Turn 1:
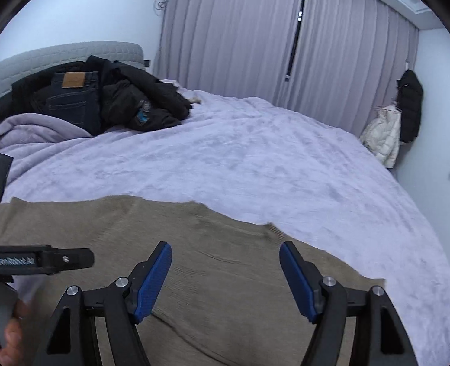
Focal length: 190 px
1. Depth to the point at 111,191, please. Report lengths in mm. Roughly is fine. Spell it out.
three hundred sixteen millimetres
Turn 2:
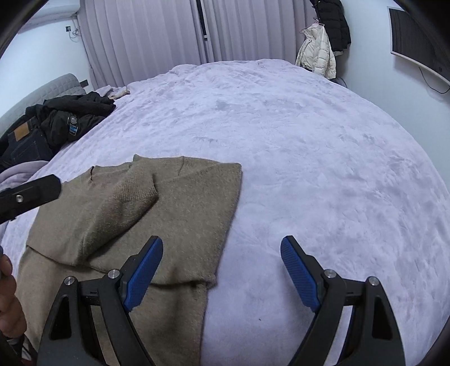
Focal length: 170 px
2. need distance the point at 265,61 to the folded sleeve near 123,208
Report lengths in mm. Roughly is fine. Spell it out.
one thousand three hundred five millimetres
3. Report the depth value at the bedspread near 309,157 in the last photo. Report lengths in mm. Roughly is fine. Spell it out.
two hundred thirty millimetres
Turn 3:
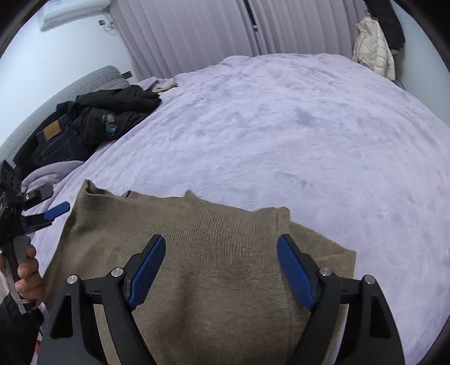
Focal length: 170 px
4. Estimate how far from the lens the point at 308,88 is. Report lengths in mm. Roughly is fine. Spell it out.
three hundred fifty-four millimetres
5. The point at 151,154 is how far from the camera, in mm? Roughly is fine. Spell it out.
three hundred fifty millimetres
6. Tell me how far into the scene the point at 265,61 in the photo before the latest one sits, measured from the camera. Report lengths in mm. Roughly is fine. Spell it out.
nine hundred forty-eight millimetres
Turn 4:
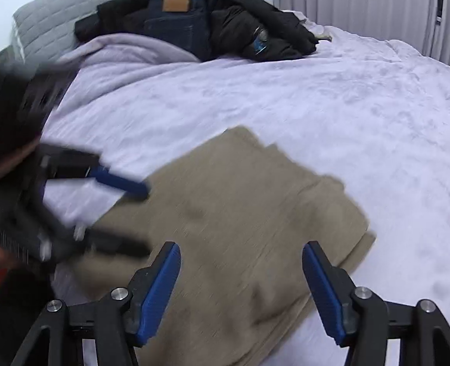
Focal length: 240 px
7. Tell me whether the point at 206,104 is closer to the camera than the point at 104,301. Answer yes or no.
no
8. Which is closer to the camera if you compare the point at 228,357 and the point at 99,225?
the point at 228,357
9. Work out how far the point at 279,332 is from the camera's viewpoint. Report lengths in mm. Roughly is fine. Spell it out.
one hundred thirty-five millimetres
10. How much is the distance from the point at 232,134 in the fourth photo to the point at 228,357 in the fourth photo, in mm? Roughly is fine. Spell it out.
two hundred sixty-four millimetres
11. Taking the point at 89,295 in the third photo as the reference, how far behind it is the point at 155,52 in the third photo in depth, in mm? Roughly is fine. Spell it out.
one thousand two hundred ninety millimetres
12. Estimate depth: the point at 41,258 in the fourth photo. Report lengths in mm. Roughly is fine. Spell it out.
ninety-five millimetres
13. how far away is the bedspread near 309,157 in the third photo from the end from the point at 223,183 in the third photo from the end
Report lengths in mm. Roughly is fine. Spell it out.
one hundred thirty-seven millimetres
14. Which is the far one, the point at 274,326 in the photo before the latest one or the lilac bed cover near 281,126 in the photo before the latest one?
the lilac bed cover near 281,126 in the photo before the latest one
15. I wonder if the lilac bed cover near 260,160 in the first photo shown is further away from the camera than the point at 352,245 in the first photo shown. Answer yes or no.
yes
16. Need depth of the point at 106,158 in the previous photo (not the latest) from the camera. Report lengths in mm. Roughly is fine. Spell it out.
four hundred sixty-three millimetres
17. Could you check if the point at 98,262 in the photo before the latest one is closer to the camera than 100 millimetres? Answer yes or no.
no
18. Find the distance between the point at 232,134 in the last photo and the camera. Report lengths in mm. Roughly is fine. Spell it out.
three hundred twenty millimetres
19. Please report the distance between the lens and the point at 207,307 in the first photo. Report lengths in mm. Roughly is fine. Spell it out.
one hundred seventy-seven millimetres
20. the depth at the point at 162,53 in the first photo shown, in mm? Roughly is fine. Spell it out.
one thousand six hundred seventy-seven millimetres
